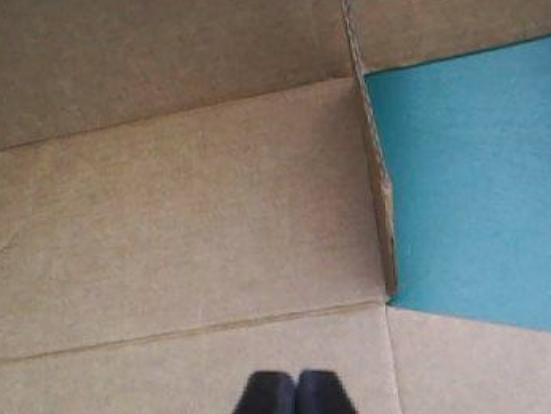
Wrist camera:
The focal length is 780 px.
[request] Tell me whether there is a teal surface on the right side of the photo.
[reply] Yes, there is.
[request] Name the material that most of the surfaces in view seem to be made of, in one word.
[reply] Cardboard
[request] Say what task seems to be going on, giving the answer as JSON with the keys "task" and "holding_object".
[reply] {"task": "unclear, possibly reaching into or inspecting a box with a divider", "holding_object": false}
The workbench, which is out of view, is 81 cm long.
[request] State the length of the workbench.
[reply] 81 cm
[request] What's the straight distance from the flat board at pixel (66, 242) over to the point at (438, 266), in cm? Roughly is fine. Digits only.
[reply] 16
